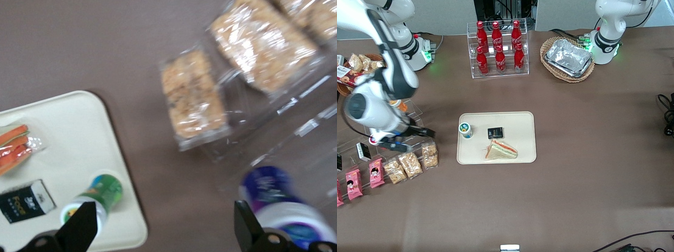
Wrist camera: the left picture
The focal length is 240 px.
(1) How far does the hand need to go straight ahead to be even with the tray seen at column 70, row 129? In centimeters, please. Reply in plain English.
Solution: The remaining forward travel before the fingers are even with the tray seen at column 70, row 129 is 20.0 cm.
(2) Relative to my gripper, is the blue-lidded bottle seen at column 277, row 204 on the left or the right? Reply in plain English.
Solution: The blue-lidded bottle seen at column 277, row 204 is positioned to the gripper's right.
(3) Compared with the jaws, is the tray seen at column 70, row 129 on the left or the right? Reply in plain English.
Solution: To line up with the tray seen at column 70, row 129, the gripper must shift left.
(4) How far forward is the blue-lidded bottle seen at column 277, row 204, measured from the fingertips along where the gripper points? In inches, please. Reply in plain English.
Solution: Ignoring sideways offset, the blue-lidded bottle seen at column 277, row 204 is ahead of the fingertips along the gripper's pointing direction by 0.7 in.
